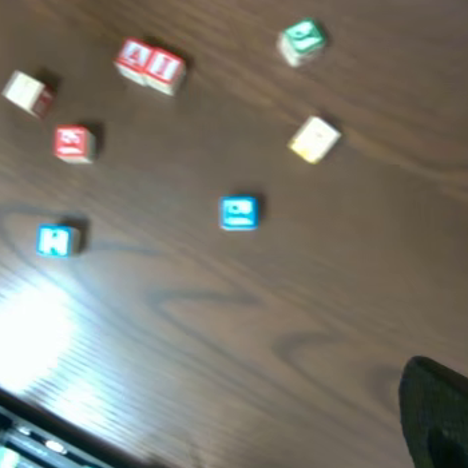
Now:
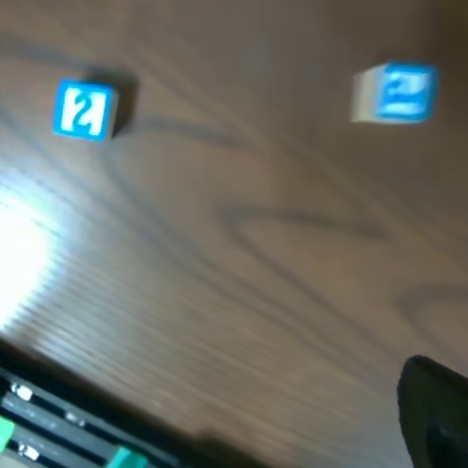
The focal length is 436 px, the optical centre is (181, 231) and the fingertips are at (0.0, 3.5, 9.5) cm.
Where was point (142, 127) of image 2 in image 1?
[94, 247]
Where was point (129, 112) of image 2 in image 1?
[85, 239]
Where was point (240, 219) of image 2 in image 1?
[160, 300]
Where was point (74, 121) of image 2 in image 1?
[49, 247]
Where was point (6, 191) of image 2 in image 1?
[14, 293]
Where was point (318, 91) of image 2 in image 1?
[197, 215]
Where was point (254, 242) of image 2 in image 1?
[171, 314]
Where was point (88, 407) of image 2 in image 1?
[67, 438]
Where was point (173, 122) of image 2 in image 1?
[113, 242]
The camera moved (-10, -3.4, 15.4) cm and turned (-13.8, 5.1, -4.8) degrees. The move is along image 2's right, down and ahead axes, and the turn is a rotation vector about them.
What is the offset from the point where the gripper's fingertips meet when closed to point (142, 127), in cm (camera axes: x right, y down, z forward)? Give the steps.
Match in image 1: (94, 247)
Lens distortion: small
With the camera's turn undone = (94, 247) rotated by (13.8, -5.1, 4.8) degrees = (54, 130)
Parallax in x = 54 - 142 = -88 px
Pixels from centre = 54 - 181 = -127 px
Depth = (focal length * move right - pixels from centre * move ahead) / parallax = (436 * (-10) - (-127) * 15.4) / (-88) = (-4360 - (-1955.8)) / (-88) = -2404.2 / (-88) = 27.3 cm
Right of the camera = (x - centre x) * depth / focal length = (142 - 181) * 27.3 / 436 = -2.4 cm
Down from the camera = (y - centre y) * depth / focal length = (127 - 231) * 27.3 / 436 = -6.5 cm
From the fingertips = (right, down, depth) - fingertips = (-2.4, -6.5, 27.3) - (0.0, 3.5, 9.5) = (-2.4, -10.0, 17.8) cm
Is that point where the fingertips would close? no
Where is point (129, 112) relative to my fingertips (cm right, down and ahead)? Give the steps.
Match in image 1: (85, 239)
Lens distortion: small
With the camera's turn undone = (85, 239) rotated by (13.8, -5.1, 4.8) degrees = (44, 121)
Parallax in x = 44 - 129 = -85 px
Pixels from centre = 44 - 181 = -137 px
Depth = (focal length * move right - pixels from centre * move ahead) / parallax = (436 * (-10) - (-137) * 15.4) / (-85) = (-4360 - (-2109.8)) / (-85) = -2250.2 / (-85) = 26.5 cm
Right of the camera = (x - centre x) * depth / focal length = (129 - 181) * 26.5 / 436 = -3.2 cm
Down from the camera = (y - centre y) * depth / focal length = (112 - 231) * 26.5 / 436 = -7.2 cm
From the fingertips = (right, down, depth) - fingertips = (-3.2, -7.2, 26.5) - (0.0, 3.5, 9.5) = (-3.2, -10.7, 17.0) cm
Is that point where the fingertips would close? no
